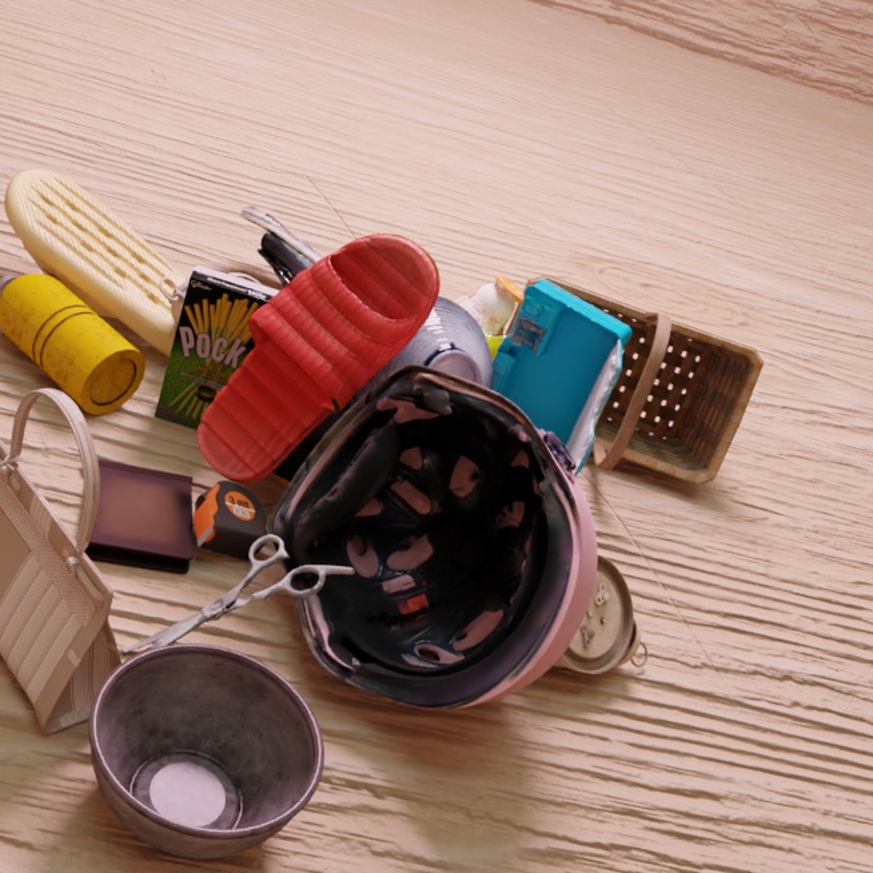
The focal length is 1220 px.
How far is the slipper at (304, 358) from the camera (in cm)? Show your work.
Edges: (202, 454), (419, 246)
Real size across the line of sight ≈ 23.6 cm
Size in the image = √((419 − 202)² + (454 − 246)²) = 301 px
Distance from the camera = focal length × real size / size in the image = 1220 × 23.6 / 301 = 95.7 cm
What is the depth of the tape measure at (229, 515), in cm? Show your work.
Edges: (230, 481), (230, 556)
Real size across the line of sight ≈ 6.0 cm
Size in the image = 556 − 481 = 75 px
Distance from the camera = focal length × real size / size in the image = 1220 × 6.0 / 75 = 97.6 cm
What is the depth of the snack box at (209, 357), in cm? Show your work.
Edges: (238, 274), (172, 422)
Real size across the line of sight ≈ 14.2 cm
Size in the image = √((238 − 172)² + (422 − 274)²) = 162 px
Distance from the camera = focal length × real size / size in the image = 1220 × 14.2 / 162 = 106.9 cm
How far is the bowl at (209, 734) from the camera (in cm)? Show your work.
Edges: (90, 751), (324, 751)
Real size across the line of sight ≈ 14.4 cm
Size in the image = 324 − 90 = 234 px
Distance from the camera = focal length × real size / size in the image = 1220 × 14.4 / 234 = 75.1 cm
